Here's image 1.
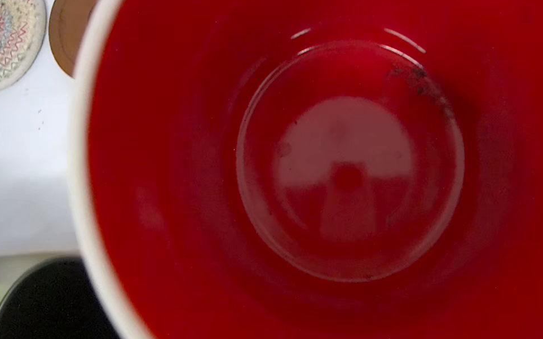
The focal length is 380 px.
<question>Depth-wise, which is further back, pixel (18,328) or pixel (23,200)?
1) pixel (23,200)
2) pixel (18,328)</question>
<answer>1</answer>
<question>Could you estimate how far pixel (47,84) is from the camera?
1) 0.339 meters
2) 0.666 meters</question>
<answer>1</answer>
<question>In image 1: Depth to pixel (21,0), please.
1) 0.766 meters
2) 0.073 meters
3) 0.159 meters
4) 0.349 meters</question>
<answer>4</answer>
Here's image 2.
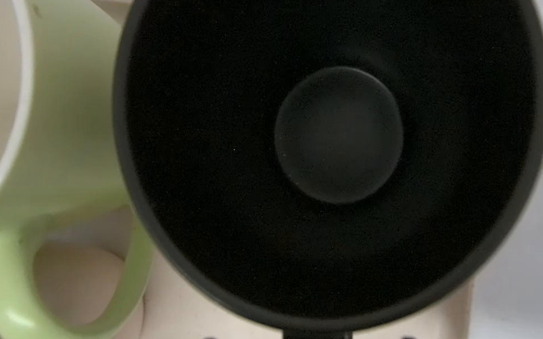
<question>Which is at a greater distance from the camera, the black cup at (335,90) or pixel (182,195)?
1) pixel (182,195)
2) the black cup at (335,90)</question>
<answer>2</answer>
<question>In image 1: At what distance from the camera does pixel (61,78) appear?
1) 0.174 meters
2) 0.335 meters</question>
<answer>2</answer>
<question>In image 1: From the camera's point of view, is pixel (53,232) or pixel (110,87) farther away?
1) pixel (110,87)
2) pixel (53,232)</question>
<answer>2</answer>
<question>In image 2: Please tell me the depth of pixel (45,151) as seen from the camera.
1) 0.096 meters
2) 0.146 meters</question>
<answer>1</answer>
